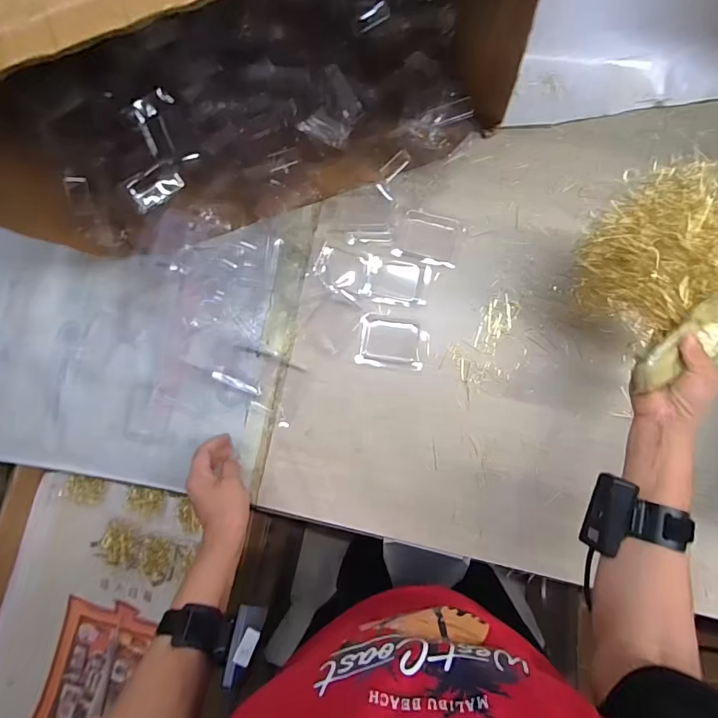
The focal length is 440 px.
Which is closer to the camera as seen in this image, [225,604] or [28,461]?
[225,604]

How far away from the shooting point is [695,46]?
52.3 centimetres

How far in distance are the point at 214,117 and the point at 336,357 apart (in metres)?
0.331

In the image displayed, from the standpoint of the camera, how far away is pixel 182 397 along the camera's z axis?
0.643m

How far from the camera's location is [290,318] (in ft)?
2.069

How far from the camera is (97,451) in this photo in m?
0.683

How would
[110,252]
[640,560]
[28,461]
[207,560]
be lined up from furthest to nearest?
1. [28,461]
2. [110,252]
3. [207,560]
4. [640,560]

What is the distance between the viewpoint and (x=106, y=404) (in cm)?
66.6

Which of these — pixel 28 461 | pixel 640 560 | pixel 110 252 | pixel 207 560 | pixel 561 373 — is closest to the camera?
pixel 640 560

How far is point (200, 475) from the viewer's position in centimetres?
52.0

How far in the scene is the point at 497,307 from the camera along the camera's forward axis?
58.1 cm

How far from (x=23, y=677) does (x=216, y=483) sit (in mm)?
550

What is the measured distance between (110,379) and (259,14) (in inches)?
20.03

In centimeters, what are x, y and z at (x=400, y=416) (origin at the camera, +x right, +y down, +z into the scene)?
(5.9, 7.7, 59.8)

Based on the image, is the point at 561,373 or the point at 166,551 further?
the point at 166,551

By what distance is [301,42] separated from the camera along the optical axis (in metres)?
0.522

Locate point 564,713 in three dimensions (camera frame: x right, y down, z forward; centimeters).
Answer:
(12.4, 21.1, 25.9)

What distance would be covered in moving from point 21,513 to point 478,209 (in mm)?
822

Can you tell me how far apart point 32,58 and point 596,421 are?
65.6 cm

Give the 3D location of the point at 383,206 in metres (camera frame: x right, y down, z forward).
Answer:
(0.037, -0.216, 0.607)

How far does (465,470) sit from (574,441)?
15.0 centimetres

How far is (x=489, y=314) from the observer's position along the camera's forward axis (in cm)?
58.2

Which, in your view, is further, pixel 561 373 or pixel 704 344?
pixel 561 373
